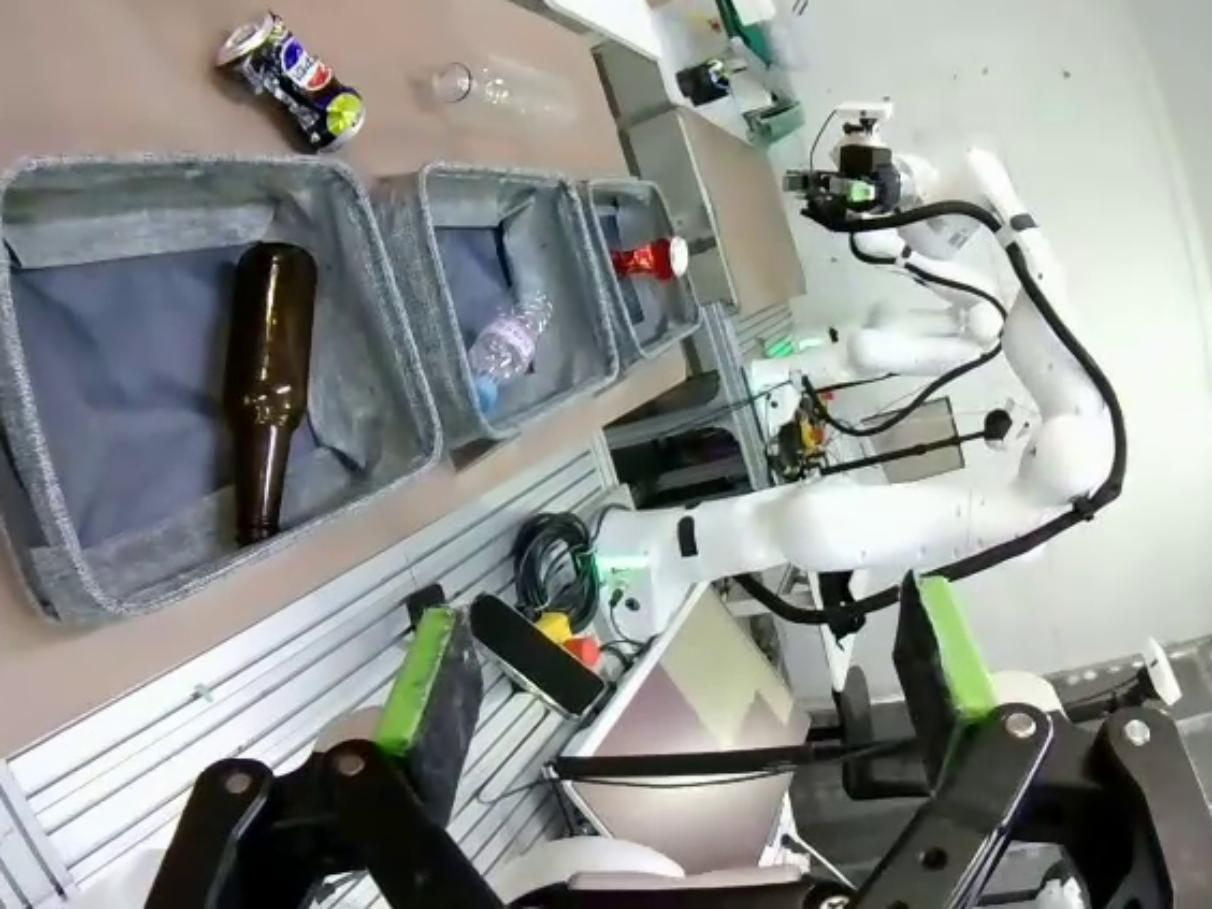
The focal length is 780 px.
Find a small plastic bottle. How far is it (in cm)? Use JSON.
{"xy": [501, 351], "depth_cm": 70.3}
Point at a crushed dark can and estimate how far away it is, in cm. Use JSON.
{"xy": [263, 54], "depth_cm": 52.4}
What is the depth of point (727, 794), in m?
1.089
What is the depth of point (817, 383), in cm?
211.8
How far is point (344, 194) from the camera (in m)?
0.518
